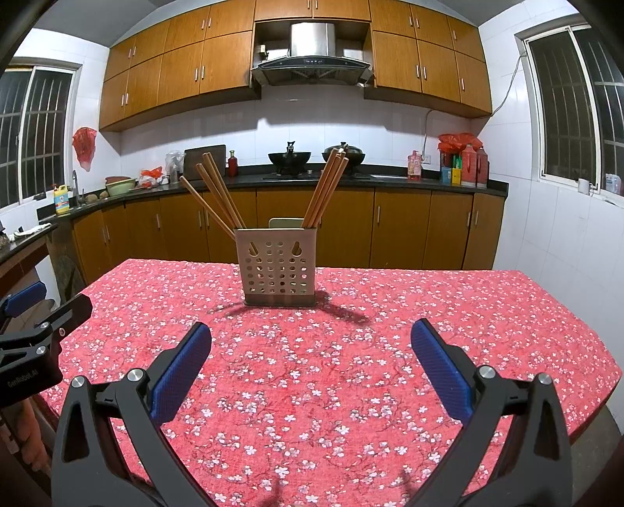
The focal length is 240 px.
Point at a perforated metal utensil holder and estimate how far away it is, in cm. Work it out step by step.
Pixel: (278, 277)
Edges: (240, 267), (314, 267)
Size in pixels = 314 - 240 = 74 px
Real size ≈ 12.7 cm
Depth = focal length * real size / size in pixels = 240 * 12.7 / 74 = 41.2 cm
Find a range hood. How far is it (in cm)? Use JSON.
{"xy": [312, 62], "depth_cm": 128.3}
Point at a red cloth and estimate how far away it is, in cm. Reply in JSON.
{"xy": [321, 400], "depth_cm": 23.7}
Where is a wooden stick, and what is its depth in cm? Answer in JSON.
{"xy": [345, 161], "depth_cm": 29.9}
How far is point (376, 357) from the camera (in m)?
0.299
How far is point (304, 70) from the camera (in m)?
1.396
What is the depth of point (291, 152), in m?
1.507
